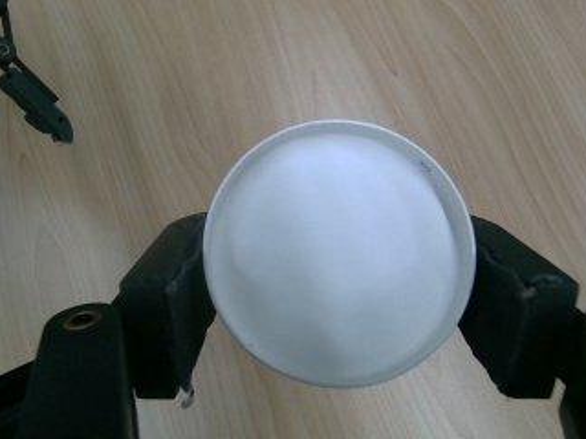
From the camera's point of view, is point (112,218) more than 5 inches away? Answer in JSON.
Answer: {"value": true}
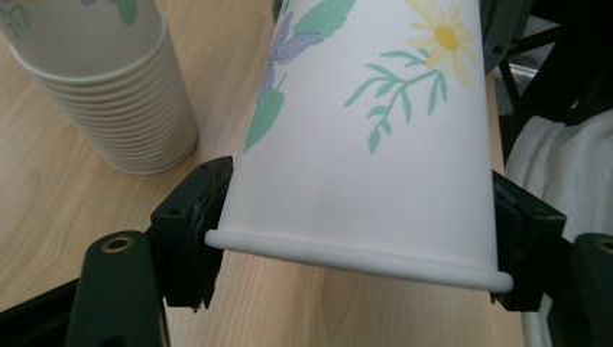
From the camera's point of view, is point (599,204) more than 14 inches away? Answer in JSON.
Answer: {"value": false}
